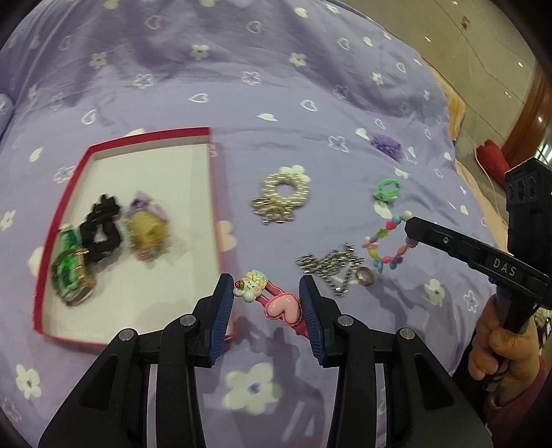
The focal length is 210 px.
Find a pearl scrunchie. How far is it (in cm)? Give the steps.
Position in the image: (281, 196)
Edges: (263, 181), (298, 207)
Apparent size = √((298 − 263)² + (207 − 181)²) = 44 px
Actual size ≈ 5.5 cm
Depth = focal length × actual size ÷ apparent size = 210 × 5.5 ÷ 44 = 26.2 cm
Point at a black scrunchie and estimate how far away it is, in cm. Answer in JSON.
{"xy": [101, 233], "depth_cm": 18.5}
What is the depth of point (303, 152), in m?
0.33
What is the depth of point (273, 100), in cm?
39.8
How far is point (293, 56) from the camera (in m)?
0.41
